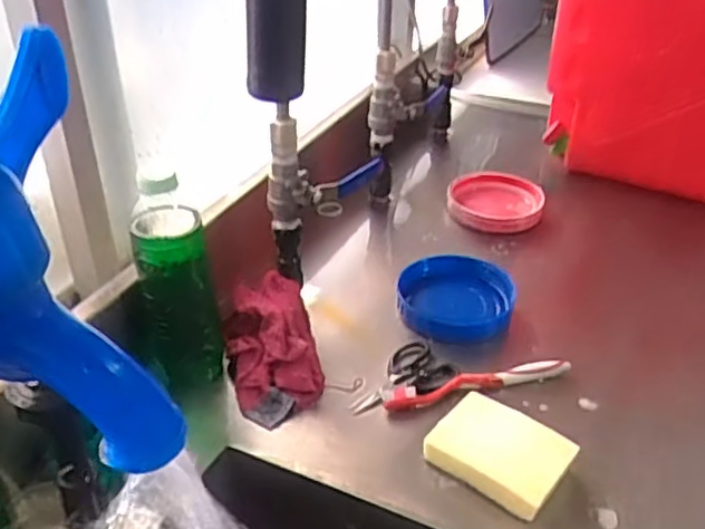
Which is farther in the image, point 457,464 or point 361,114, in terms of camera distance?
point 361,114

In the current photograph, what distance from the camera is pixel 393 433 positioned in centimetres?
63.2

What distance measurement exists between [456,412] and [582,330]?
0.22 metres

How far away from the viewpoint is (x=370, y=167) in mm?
727

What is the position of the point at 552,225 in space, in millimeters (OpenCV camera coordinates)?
(248, -48, 891)

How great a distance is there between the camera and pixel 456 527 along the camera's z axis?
0.54 m

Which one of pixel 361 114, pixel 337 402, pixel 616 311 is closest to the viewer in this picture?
pixel 337 402

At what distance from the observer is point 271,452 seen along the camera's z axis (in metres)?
0.60

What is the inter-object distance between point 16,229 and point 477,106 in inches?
46.24

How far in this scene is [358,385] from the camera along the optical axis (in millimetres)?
673

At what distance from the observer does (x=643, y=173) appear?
37.18 inches

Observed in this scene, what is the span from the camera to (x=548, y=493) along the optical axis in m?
0.54

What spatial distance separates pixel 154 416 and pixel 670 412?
23.41 inches

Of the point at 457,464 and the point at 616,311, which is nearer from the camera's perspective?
the point at 457,464

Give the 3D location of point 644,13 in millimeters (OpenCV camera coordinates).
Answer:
(349, -300, 860)

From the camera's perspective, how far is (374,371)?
68.9cm

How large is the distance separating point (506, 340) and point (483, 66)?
3.354ft

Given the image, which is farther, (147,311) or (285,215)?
(285,215)

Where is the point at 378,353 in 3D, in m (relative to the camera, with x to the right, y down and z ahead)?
(0.026, 0.087, 0.708)

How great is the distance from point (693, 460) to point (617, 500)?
0.09 meters

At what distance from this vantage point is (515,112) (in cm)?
121.4

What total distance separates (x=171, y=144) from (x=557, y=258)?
1.499 ft

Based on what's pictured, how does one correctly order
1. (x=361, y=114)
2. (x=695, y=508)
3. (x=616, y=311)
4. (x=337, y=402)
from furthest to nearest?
(x=361, y=114), (x=616, y=311), (x=337, y=402), (x=695, y=508)
